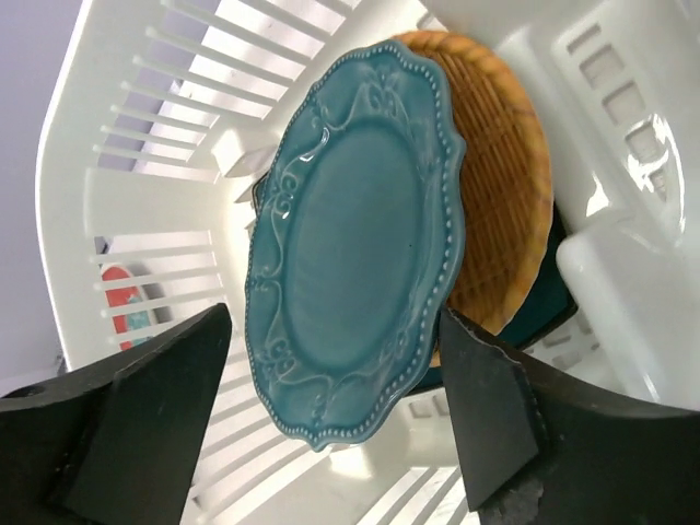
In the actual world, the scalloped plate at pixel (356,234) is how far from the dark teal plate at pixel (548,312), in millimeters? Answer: around 108 millimeters
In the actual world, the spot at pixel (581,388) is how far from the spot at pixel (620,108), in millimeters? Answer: around 176 millimeters
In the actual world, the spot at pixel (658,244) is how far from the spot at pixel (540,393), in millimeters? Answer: around 162 millimeters
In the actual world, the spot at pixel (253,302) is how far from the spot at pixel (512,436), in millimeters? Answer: around 195 millimeters
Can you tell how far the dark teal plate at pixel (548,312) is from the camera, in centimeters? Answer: around 21.9 centimeters
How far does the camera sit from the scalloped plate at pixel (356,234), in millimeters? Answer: around 199 millimeters
